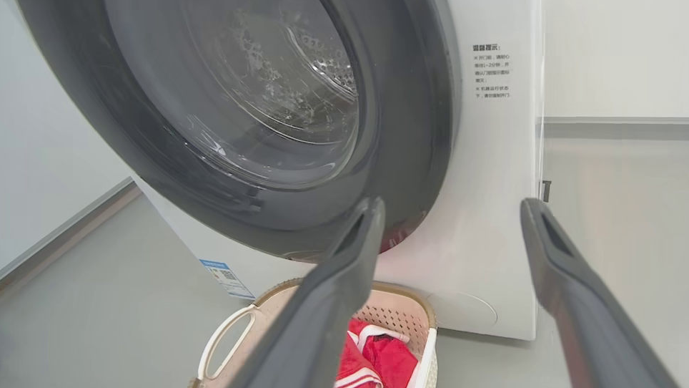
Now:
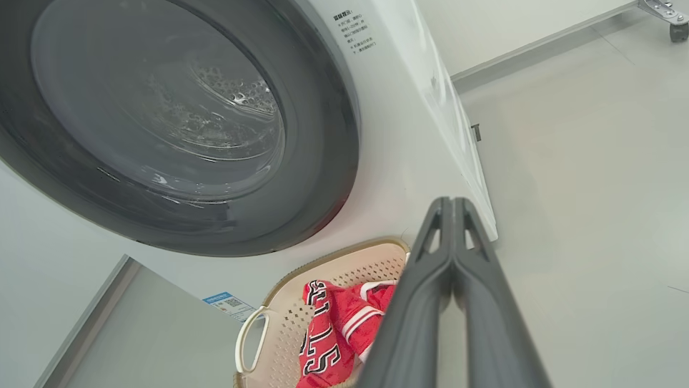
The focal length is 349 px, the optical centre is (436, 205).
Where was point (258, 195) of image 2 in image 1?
[297, 194]
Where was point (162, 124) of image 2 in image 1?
[225, 75]
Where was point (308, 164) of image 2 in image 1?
[366, 193]
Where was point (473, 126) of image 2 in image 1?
[544, 181]
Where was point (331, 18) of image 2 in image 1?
[470, 46]
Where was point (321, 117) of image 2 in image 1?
[405, 154]
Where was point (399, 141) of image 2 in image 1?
[480, 206]
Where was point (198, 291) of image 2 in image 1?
[197, 250]
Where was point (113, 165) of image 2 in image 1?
[157, 99]
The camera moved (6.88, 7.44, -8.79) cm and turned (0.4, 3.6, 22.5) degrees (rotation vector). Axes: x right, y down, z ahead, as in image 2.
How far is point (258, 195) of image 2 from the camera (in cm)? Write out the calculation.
In image 1: (297, 194)
Lens distortion: small
Corrected for the turn = (297, 194) rotated by (-0.4, -3.6, -22.5) degrees = (278, 256)
Disparity in y = 256 - 195 = 61 px
Pixels from centre = 256 - 205 = 51 px
Depth = (focal length × move down - pixels from centre × move ahead) / disparity = (349 × 7.44 - 51 × (-8.79)) / 61 = (2596.56 - (-448.29)) / 61 = 3044.85 / 61 = 49.9 cm
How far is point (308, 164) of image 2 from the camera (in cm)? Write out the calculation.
In image 1: (366, 193)
Lens distortion: small
Corrected for the turn = (366, 193) rotated by (-0.4, -3.6, -22.5) degrees = (345, 228)
Disparity in y = 228 - 164 = 64 px
Pixels from centre = 228 - 205 = 23 px
Depth = (focal length × move down - pixels from centre × move ahead) / disparity = (349 × 7.44 - 23 × (-8.79)) / 64 = (2596.56 - (-202.17)) / 64 = 2798.73 / 64 = 43.7 cm
